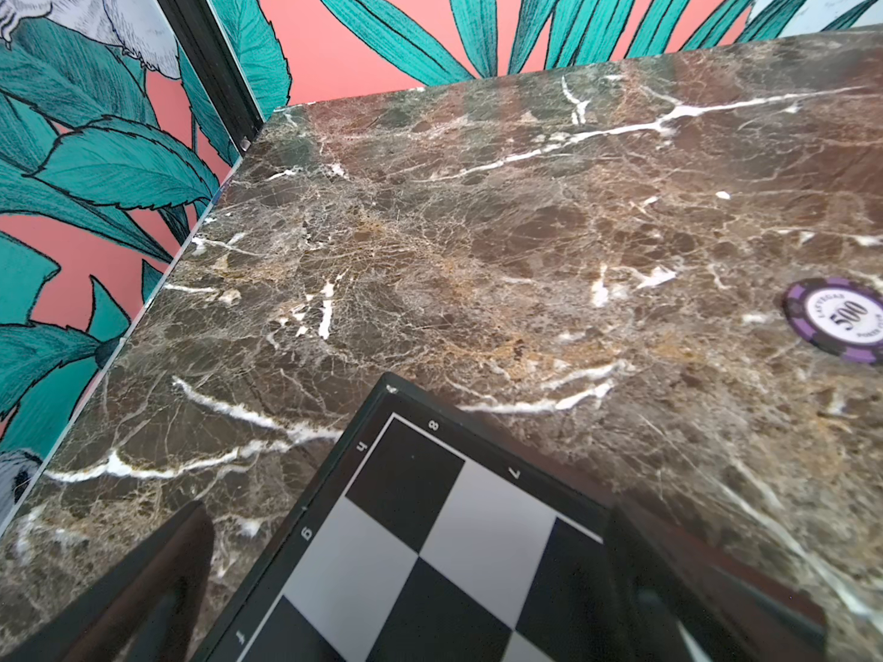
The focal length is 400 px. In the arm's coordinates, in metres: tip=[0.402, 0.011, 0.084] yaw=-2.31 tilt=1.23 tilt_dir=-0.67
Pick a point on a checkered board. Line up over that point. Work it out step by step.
Checkered board: pixel (419, 541)
Going straight down, the gripper lands at: (431, 562)
Offset right in the image ≈ -0.003 m
Offset up in the image ≈ 0.005 m
Image right, in the arm's axes = (cos(yaw), sin(yaw)) = (cos(-2.31), sin(-2.31)) = (-0.674, -0.739)
Image up, in the arm's axes = (-sin(yaw), cos(yaw)) = (0.739, -0.674)
Move = offset right × image right + offset up × image up = -0.003 × (-0.674, -0.739) + 0.005 × (0.739, -0.674) = (0.006, -0.001) m
Target = tip + move = (0.402, 0.011) + (0.006, -0.001) = (0.408, 0.010) m
Distance to move = √(0.006² + (-0.001)²) = 0.006 m
Lined up before moving (within 0.02 m)? 0.006 < 0.02, so yes
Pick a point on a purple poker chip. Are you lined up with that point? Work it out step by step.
Purple poker chip: pixel (848, 321)
Going straight down, the gripper lands at: (431, 562)
Offset right in the image ≈ 0.177 m
Offset up in the image ≈ 0.077 m
Image right, in the arm's axes = (cos(yaw), sin(yaw)) = (cos(-2.31), sin(-2.31)) = (-0.674, -0.739)
Image up, in the arm's axes = (-sin(yaw), cos(yaw)) = (0.739, -0.674)
Move = offset right × image right + offset up × image up = 0.177 × (-0.674, -0.739) + 0.077 × (0.739, -0.674) = (-0.062, -0.183) m
Target = tip + move = (0.402, 0.011) + (-0.062, -0.183) = (0.340, -0.172) m
Distance to move = √((-0.062)² + (-0.183)²) = 0.193 m
Lined up (within 0.02 m)? 0.193 ≥ 0.02, so no
